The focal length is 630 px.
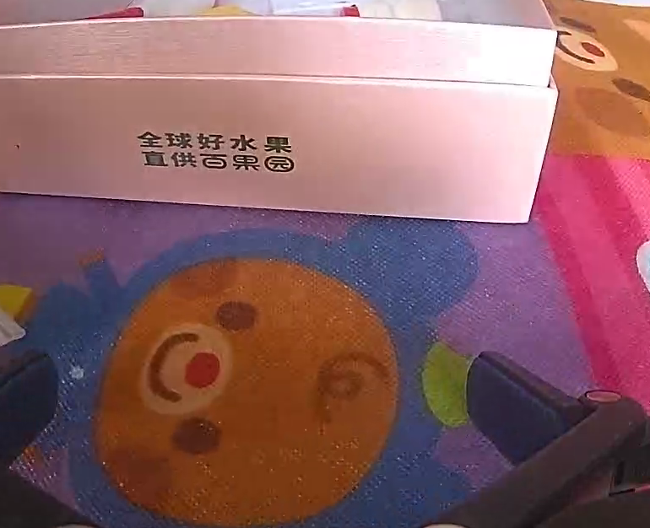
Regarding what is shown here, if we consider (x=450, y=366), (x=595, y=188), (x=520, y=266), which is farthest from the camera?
(x=595, y=188)

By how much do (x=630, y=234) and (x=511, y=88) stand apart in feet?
0.233

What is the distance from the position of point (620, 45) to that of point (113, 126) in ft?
0.908

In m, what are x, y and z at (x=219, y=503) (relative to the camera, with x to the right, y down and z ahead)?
(-0.023, 0.056, 0.137)

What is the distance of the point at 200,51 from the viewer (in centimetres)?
16.4

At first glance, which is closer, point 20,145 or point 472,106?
point 472,106

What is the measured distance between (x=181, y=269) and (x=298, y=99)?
0.203 ft

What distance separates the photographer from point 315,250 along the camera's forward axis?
0.193 meters

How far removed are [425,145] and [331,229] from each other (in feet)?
0.134

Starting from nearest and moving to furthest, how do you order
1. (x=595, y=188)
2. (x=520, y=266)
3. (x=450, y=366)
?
(x=450, y=366) < (x=520, y=266) < (x=595, y=188)

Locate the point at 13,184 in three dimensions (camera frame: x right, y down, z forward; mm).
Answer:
(-112, -28, 206)

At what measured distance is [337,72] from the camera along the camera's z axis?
16.6 centimetres

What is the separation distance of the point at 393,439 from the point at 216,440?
0.043 meters

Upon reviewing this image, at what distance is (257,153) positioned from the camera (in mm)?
185

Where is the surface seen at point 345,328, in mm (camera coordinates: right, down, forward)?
(6, 18, 173)

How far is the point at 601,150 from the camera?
8.85 inches

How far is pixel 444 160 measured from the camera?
0.594 ft

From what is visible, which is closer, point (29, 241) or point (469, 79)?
point (469, 79)

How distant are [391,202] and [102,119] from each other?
93 millimetres

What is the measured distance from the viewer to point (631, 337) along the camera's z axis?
165 mm

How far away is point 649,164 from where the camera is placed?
223 millimetres

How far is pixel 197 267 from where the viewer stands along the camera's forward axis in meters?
0.188
